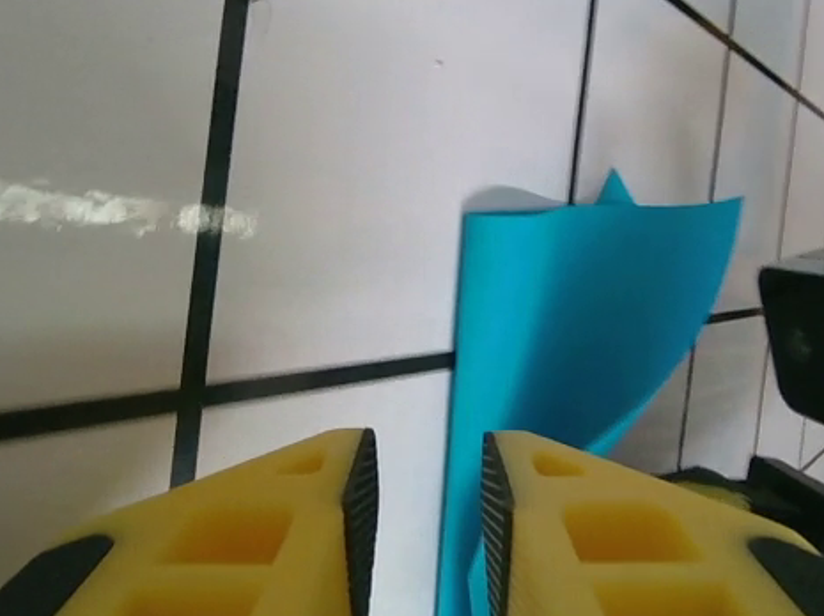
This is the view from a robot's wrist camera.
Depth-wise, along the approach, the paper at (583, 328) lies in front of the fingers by 7.7 centimetres.
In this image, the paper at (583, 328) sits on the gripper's right.
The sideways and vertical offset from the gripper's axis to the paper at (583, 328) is 4.0 centimetres to the right and 3.4 centimetres down.
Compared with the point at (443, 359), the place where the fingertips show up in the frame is lower.
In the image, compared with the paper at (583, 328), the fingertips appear lower.
